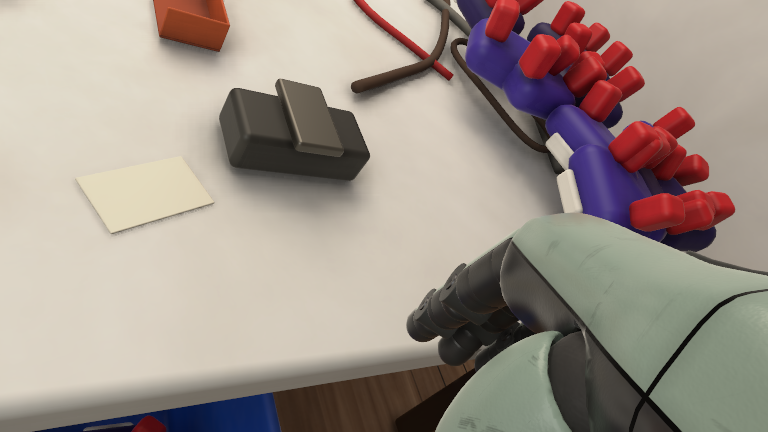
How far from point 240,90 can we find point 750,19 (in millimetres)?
1494

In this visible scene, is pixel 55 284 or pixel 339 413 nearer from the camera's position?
pixel 55 284

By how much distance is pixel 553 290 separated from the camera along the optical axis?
0.329 feet

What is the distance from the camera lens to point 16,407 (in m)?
0.291

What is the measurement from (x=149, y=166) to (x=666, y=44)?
1610 mm

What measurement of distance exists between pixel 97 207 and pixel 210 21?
0.830 ft

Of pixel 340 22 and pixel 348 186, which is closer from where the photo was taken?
pixel 348 186

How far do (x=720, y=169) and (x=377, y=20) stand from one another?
1.124 metres

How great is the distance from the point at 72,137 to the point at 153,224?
0.320ft

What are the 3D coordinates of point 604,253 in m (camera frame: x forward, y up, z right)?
(0.095, -0.007, 0.041)

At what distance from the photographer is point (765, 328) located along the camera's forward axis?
0.059m

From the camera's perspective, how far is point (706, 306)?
0.217ft

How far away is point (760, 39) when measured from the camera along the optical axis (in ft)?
4.485

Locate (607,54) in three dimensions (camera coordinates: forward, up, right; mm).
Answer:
(929, 290, 401)

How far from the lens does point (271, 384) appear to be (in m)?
0.396

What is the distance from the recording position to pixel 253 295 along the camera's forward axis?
412 millimetres

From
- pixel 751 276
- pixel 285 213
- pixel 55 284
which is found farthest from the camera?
pixel 285 213

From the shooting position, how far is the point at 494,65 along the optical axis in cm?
74.4

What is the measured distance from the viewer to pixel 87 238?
36.8 centimetres

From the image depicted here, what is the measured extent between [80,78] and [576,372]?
1.627 feet

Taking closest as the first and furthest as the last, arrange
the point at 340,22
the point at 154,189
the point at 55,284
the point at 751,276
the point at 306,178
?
the point at 751,276 → the point at 55,284 → the point at 154,189 → the point at 306,178 → the point at 340,22

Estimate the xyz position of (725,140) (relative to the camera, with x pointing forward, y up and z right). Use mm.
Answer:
(1420, 207, 936)

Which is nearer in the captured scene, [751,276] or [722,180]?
[751,276]
